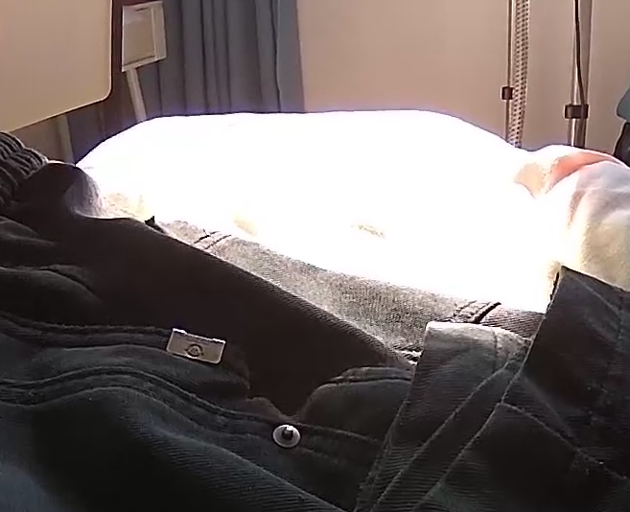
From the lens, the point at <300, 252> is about 39.2 centimetres away.
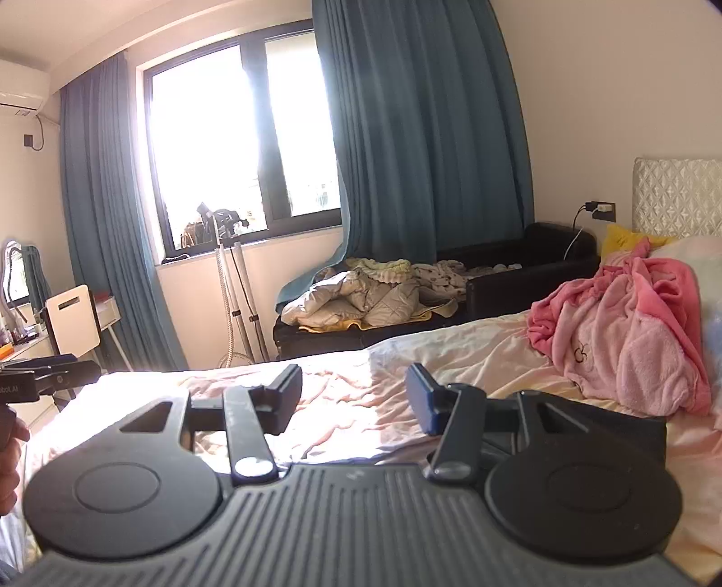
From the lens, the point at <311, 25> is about 165.9 centimetres away.
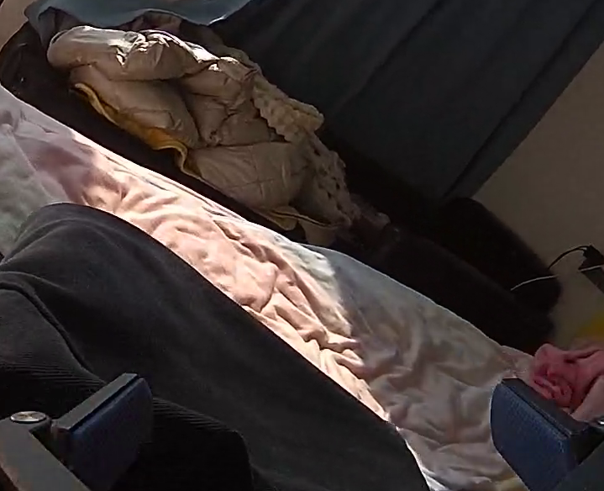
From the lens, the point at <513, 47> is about 200.6 centimetres away.
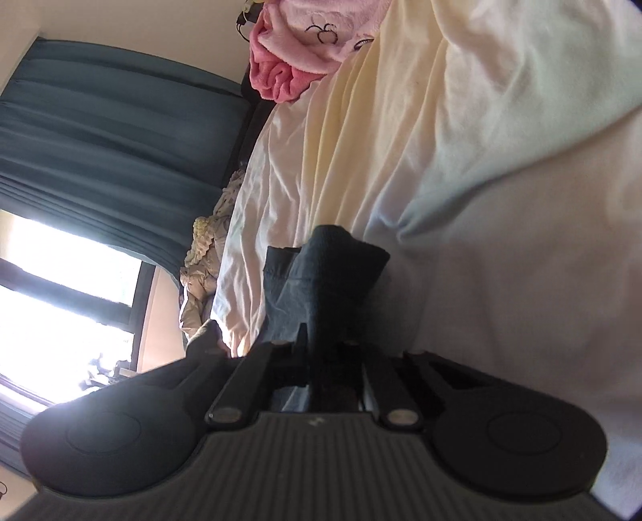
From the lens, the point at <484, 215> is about 11.5 centimetres away.
